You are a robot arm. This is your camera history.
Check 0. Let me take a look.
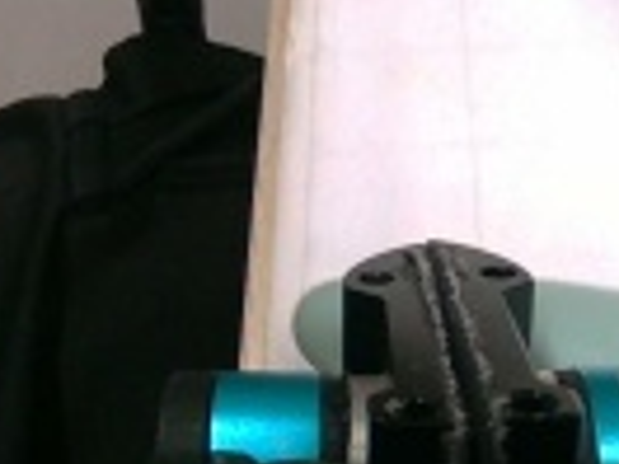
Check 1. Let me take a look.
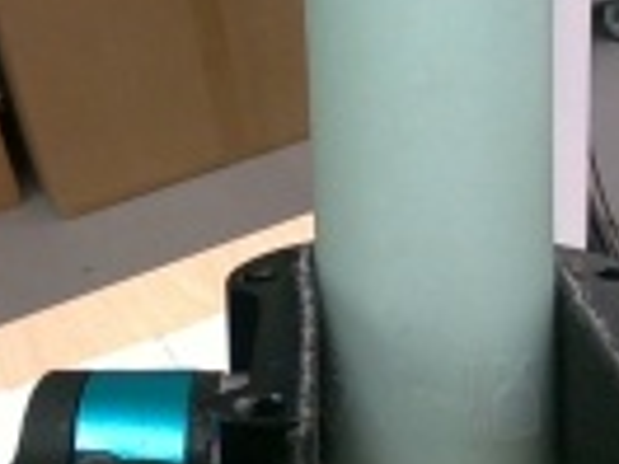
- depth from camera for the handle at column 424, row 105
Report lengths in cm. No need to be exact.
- 9 centimeters
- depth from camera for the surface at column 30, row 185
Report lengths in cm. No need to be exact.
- 224 centimeters
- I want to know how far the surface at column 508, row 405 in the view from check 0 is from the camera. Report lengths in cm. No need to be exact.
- 8 centimeters
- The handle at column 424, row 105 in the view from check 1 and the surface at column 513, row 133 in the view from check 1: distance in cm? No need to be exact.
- 1 centimeter
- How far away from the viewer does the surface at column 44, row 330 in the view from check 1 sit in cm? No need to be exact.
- 70 centimeters
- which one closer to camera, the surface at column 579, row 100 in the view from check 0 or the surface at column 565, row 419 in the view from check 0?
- the surface at column 565, row 419 in the view from check 0
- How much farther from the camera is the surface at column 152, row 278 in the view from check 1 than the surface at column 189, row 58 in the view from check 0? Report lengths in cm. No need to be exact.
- 47 centimeters
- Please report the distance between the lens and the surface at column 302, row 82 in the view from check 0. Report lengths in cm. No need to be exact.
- 16 centimeters
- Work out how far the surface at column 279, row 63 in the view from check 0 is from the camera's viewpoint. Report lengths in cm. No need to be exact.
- 17 centimeters
